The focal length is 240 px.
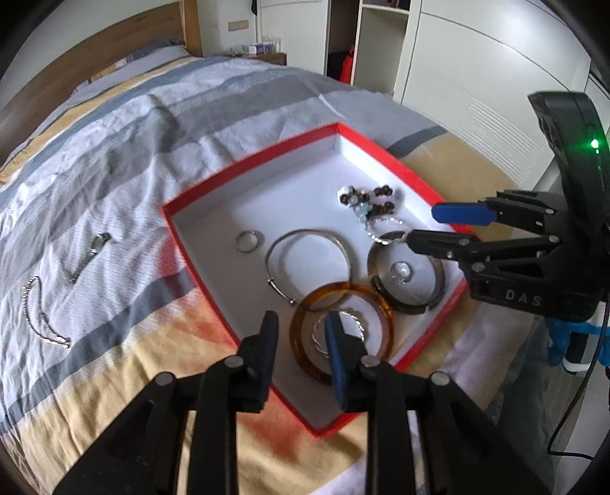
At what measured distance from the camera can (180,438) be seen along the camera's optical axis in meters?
0.050

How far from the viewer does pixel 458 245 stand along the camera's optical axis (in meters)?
0.119

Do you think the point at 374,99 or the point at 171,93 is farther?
the point at 171,93

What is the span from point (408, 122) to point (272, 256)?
331 mm

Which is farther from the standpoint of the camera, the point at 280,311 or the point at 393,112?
the point at 393,112

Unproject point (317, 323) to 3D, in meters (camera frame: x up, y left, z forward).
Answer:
(-0.049, -0.011, 0.166)

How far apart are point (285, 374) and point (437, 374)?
0.107m

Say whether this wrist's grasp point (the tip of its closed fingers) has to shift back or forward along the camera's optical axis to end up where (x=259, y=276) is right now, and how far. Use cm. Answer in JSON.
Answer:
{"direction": "forward", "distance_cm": 5.1}

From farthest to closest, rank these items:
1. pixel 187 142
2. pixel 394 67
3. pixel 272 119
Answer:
pixel 394 67 > pixel 272 119 > pixel 187 142

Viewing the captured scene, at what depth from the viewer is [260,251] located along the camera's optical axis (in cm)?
19.2

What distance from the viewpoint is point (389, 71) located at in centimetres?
108.1

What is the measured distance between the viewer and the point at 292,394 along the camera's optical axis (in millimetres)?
138

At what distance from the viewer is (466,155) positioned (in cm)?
28.6

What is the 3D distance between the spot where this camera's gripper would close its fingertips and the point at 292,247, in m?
0.078

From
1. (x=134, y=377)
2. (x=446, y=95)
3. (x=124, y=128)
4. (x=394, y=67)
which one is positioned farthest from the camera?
(x=394, y=67)

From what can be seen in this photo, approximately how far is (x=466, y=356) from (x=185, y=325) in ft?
0.747

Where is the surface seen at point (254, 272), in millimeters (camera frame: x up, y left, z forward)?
(-13, 38, 183)

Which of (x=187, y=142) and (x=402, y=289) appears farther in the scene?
(x=187, y=142)

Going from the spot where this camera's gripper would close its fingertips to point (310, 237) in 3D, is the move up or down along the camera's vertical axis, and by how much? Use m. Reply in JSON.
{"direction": "up", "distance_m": 0.051}

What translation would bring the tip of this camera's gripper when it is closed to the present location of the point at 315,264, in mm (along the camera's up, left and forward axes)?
(29, -11, 59)

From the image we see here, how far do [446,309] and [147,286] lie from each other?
0.778 feet

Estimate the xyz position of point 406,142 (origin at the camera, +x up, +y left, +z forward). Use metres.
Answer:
(0.161, -0.147, 0.279)

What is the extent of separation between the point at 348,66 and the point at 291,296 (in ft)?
4.865

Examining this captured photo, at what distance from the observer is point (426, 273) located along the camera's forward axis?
189 millimetres

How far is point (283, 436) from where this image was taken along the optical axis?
0.396ft

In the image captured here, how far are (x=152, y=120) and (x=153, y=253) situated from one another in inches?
13.11

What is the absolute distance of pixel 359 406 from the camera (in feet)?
0.215
